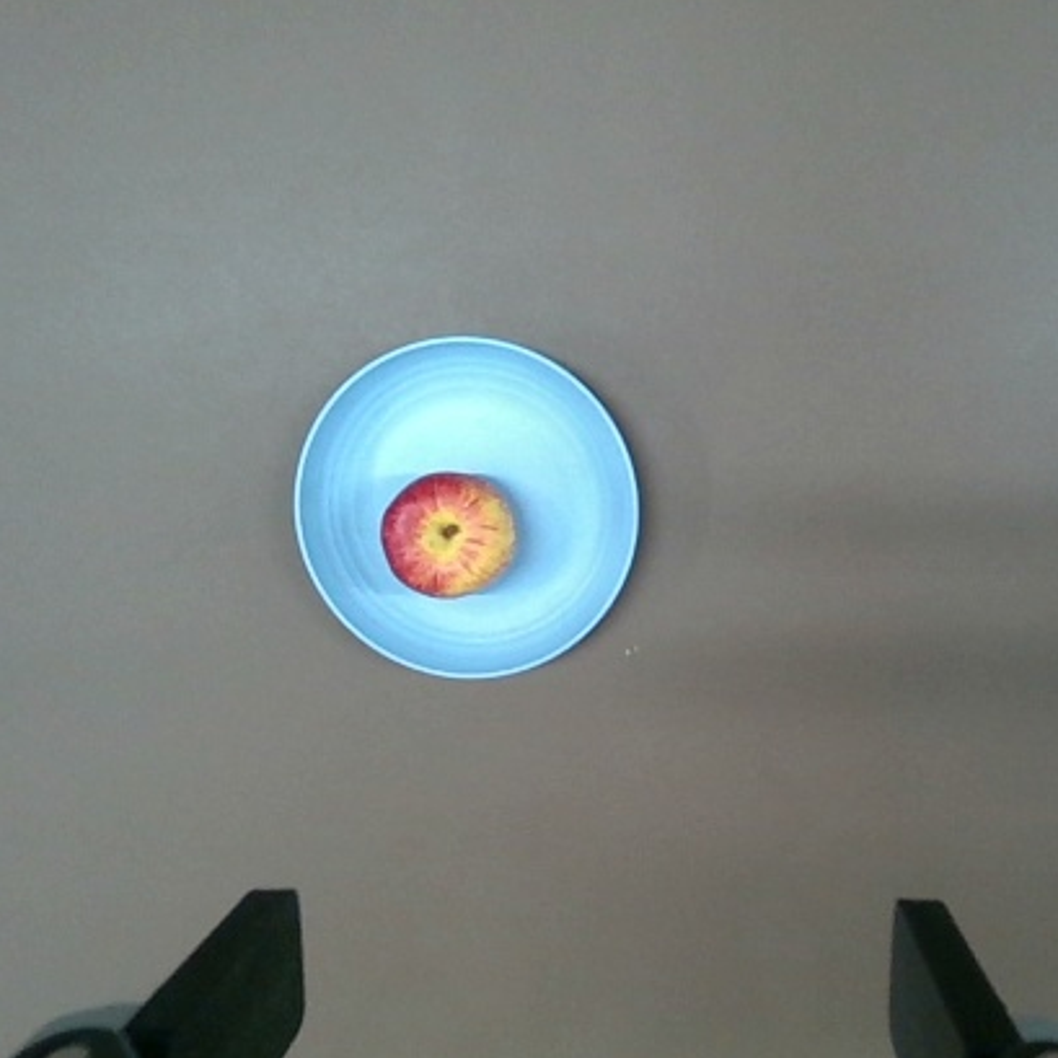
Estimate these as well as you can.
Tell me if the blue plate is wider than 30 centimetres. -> no
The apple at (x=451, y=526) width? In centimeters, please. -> 7.3 centimetres
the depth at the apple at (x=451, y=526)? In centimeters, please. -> 54.6 centimetres
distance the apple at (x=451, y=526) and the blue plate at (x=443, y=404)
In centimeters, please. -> 8.6 centimetres
